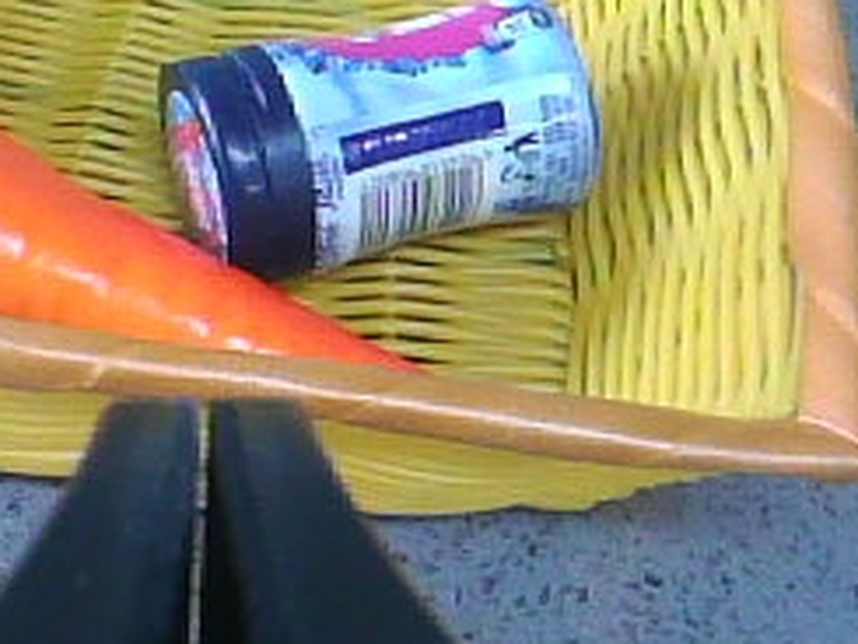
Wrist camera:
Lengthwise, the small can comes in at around 83 mm.
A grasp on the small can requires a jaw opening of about 41 mm.
